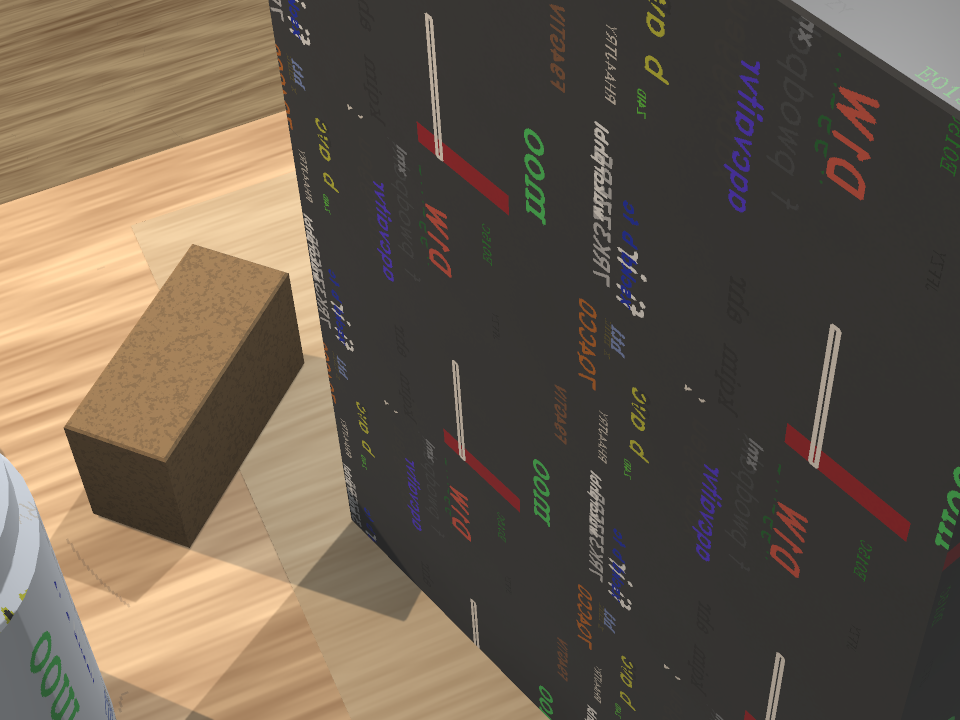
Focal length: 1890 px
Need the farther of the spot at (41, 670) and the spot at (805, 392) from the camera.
the spot at (41, 670)
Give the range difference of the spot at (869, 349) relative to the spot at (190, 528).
around -269 mm
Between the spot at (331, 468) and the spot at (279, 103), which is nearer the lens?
the spot at (331, 468)
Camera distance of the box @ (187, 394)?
around 568 mm
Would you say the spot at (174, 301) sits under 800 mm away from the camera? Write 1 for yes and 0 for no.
1
